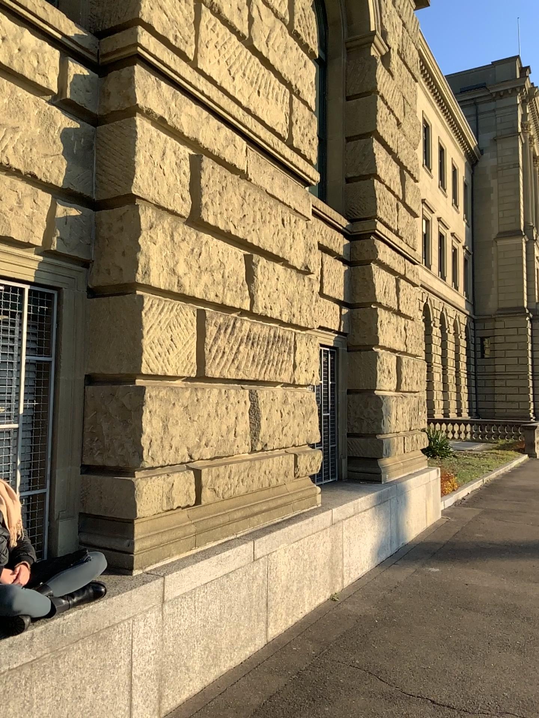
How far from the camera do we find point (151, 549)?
10.8 ft

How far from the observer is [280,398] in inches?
184

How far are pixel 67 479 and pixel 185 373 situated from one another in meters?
0.89

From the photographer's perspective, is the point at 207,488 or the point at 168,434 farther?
the point at 207,488

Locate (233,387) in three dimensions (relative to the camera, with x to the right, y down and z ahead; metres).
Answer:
(-0.24, 0.24, 4.05)

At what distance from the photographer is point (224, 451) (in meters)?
3.94

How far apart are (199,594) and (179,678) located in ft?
1.42

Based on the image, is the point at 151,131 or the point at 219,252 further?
the point at 219,252

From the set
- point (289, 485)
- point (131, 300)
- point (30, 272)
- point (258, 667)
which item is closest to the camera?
point (30, 272)

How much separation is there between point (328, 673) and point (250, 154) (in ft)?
11.8

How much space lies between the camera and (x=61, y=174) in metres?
3.27

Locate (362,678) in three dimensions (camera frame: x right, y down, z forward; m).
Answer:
(0.56, 1.95, 3.55)

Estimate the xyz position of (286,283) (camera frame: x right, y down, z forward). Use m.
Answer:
(0.15, -0.57, 4.98)

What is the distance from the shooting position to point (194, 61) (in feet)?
12.6

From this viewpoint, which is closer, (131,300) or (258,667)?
(131,300)

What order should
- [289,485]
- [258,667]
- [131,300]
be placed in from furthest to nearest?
[289,485] → [258,667] → [131,300]

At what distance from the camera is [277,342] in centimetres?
472

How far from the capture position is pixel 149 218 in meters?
3.37

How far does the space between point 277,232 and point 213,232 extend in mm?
1039

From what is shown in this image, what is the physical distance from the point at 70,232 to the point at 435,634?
142 inches

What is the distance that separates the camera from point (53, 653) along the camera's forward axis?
249 centimetres

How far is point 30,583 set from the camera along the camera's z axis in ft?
8.39

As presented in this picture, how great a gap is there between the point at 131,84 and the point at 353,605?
13.4ft
